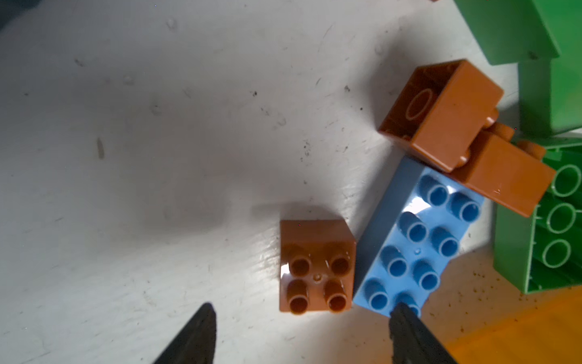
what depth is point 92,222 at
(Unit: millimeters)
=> It's 126 millimeters away.
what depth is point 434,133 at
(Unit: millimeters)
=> It's 90 millimeters away.
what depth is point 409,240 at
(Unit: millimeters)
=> It's 111 millimeters away.
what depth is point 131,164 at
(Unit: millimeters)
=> It's 119 millimeters away.
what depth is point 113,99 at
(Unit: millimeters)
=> It's 111 millimeters away.
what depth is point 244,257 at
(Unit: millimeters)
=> It's 135 millimeters away.
